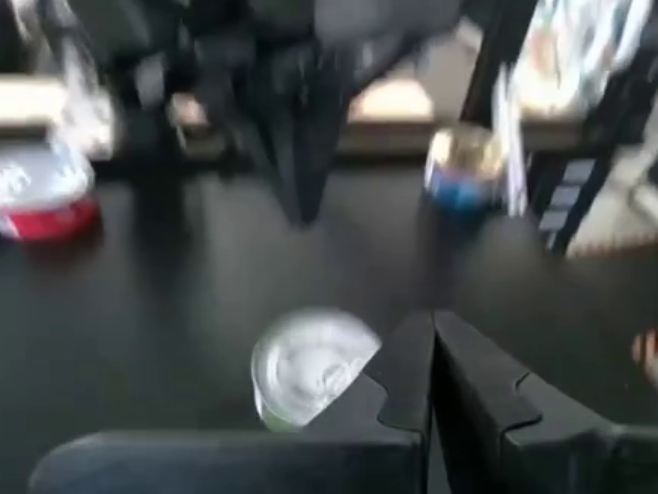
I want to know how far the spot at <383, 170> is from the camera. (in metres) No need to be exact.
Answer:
0.56 metres
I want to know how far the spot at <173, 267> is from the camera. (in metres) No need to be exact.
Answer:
0.42 metres
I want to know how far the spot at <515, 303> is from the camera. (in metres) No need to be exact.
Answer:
0.42 metres
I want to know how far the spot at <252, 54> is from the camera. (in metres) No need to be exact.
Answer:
0.22 metres
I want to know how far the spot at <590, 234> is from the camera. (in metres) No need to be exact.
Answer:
1.97 metres
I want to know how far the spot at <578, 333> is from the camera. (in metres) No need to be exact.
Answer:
0.40 metres
